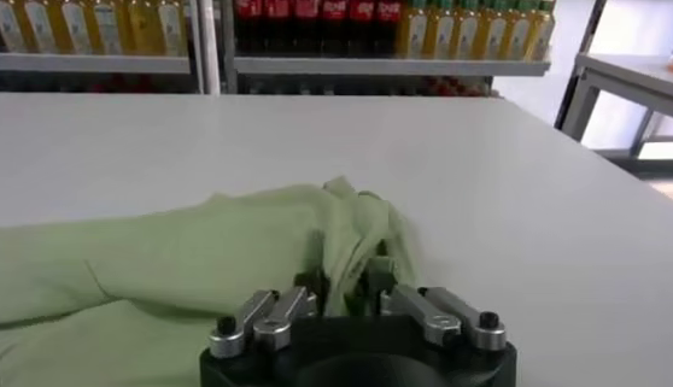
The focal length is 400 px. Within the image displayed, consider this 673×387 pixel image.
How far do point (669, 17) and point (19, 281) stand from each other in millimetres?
2426

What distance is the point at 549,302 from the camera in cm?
24.7

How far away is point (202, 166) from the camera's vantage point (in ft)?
1.199

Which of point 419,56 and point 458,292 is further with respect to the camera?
point 419,56

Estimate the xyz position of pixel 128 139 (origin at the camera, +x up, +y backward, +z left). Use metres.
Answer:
(0.055, -0.405, 0.212)

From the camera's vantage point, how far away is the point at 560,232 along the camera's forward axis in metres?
0.312

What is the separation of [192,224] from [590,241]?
294 millimetres

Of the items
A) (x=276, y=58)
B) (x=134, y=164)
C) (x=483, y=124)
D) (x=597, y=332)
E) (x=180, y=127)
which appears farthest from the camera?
(x=276, y=58)

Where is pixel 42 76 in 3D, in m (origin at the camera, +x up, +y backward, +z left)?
(0.350, -1.187, 0.881)

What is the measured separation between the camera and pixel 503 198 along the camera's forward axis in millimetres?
351

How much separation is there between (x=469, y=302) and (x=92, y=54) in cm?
108.1

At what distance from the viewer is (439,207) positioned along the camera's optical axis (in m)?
0.331

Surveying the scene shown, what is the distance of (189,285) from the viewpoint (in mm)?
236

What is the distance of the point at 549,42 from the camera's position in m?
1.129

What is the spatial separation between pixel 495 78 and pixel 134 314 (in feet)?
5.702

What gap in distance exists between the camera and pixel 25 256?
0.793 feet

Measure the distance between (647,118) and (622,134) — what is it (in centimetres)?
12.6

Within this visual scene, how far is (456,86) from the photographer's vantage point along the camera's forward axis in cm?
130.4

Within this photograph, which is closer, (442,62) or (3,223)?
(3,223)

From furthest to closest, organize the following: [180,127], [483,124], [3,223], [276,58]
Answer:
[276,58], [483,124], [180,127], [3,223]

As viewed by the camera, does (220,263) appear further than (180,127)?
No

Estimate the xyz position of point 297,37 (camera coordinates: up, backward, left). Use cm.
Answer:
(40.3, -103.7, 10.2)

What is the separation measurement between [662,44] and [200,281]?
237.3cm
